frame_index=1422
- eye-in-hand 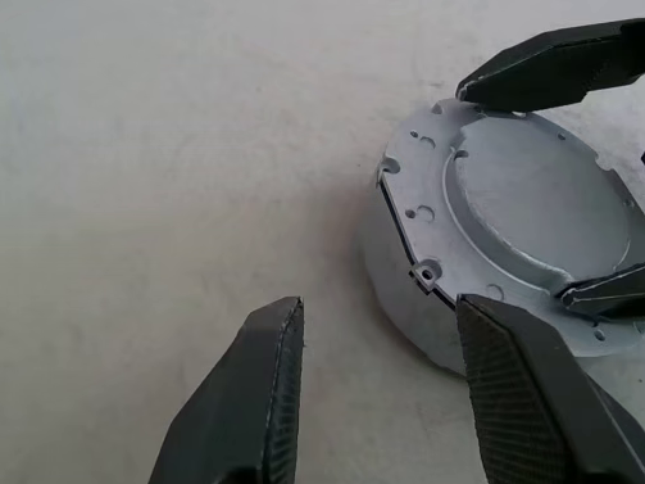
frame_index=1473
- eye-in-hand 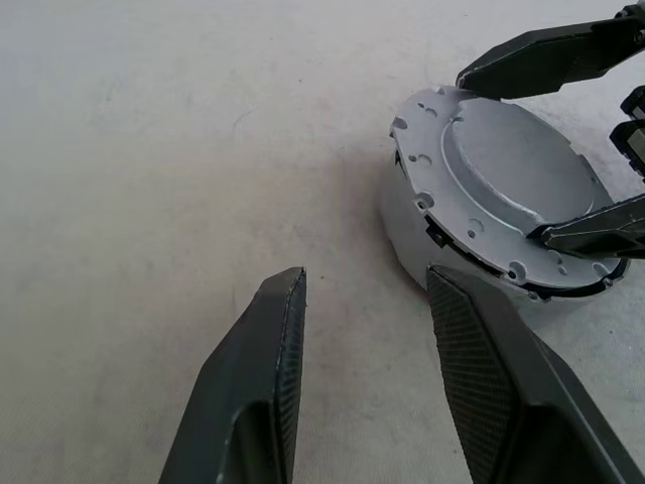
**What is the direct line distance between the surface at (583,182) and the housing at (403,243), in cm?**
7.4

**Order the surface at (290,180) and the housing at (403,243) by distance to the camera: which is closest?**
housing at (403,243)

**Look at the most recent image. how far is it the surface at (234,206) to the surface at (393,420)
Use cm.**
10.5

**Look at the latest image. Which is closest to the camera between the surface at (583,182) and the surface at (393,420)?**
surface at (393,420)

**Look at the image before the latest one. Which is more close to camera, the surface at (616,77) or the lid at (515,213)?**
lid at (515,213)

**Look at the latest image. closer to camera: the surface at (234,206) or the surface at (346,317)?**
surface at (346,317)

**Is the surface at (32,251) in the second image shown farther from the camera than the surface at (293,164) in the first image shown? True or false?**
false

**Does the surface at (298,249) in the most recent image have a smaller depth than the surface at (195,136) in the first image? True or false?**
true

